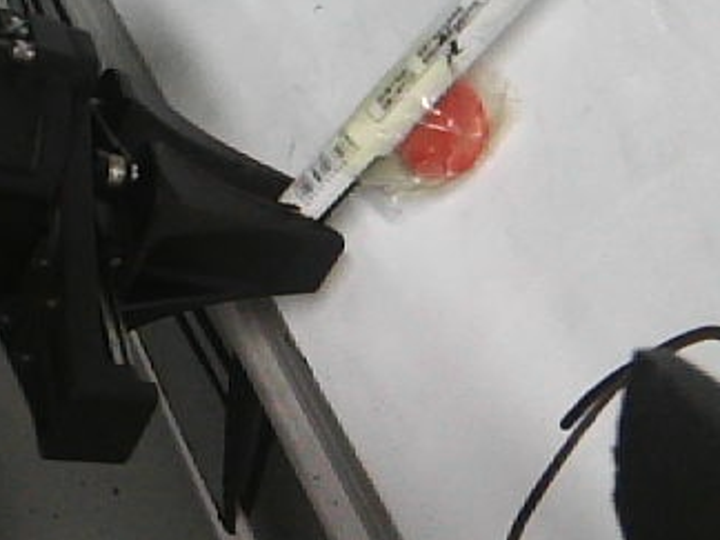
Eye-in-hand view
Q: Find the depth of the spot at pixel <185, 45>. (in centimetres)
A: 36.4
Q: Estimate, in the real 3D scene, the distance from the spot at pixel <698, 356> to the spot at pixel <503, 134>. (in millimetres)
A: 72
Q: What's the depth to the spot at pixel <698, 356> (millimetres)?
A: 252
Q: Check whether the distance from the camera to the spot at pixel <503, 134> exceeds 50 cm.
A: No.
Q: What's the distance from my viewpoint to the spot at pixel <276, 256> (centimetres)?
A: 29.3
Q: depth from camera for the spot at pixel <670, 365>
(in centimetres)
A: 11.4
